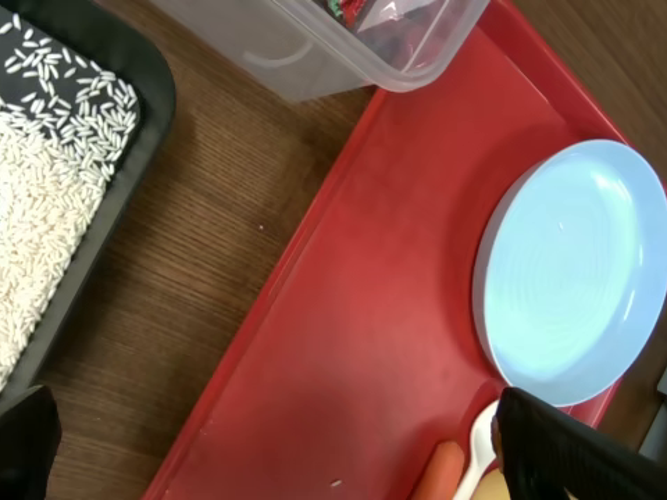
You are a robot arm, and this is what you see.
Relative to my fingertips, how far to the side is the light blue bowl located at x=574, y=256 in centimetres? About 21.5 cm to the right, I think.
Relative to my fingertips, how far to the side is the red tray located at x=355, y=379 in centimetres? About 4.6 cm to the right, I think.
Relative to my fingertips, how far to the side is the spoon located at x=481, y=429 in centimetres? About 13.8 cm to the right, I think.
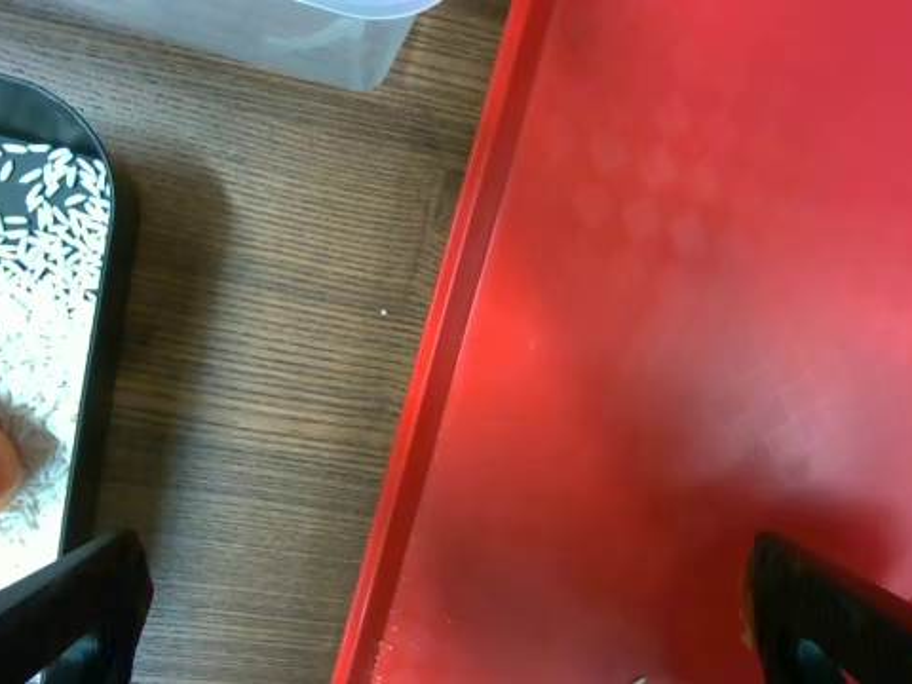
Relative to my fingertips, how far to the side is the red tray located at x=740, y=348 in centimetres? About 10.2 cm to the right, I think.
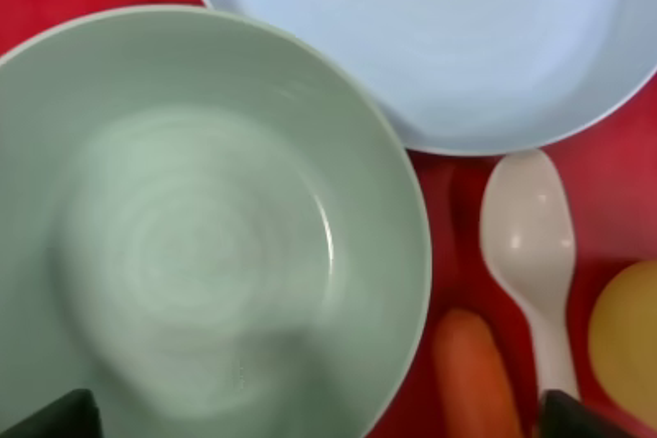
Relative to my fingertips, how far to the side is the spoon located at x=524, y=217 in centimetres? About 6.7 cm to the right, I think.
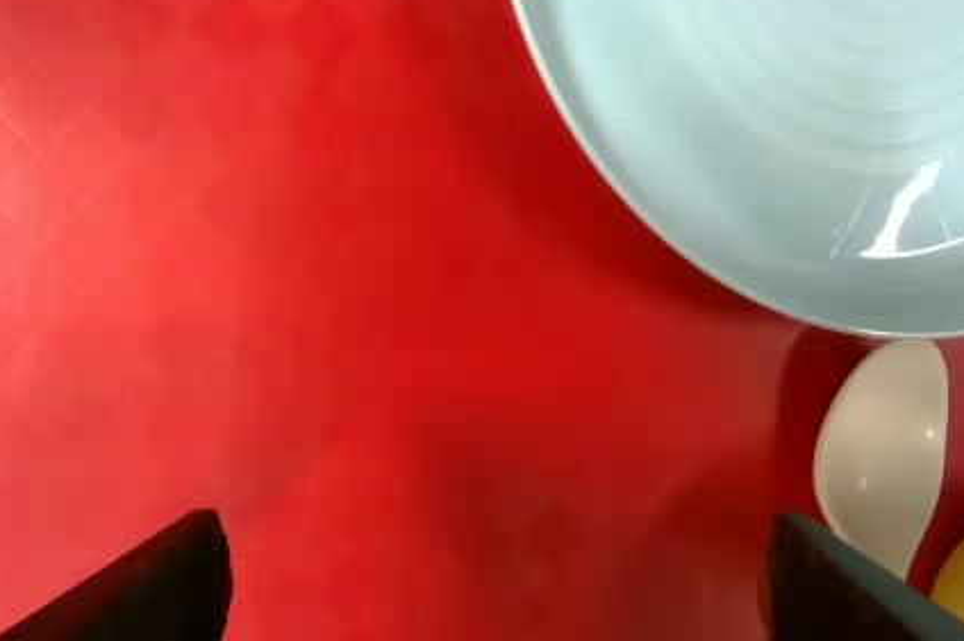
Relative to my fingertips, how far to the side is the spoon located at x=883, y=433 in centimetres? About 8.7 cm to the right, I think.
